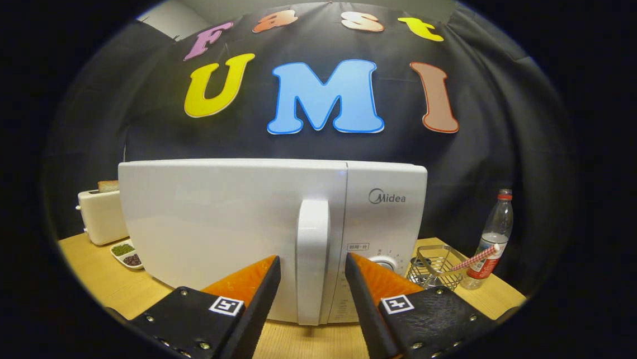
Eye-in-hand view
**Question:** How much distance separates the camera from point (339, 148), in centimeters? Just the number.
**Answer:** 48.3

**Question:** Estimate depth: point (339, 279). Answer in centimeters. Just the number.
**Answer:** 14.5

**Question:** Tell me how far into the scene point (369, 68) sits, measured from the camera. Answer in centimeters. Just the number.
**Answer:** 45.9

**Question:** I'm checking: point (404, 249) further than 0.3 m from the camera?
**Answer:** no

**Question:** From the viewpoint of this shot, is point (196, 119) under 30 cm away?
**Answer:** no

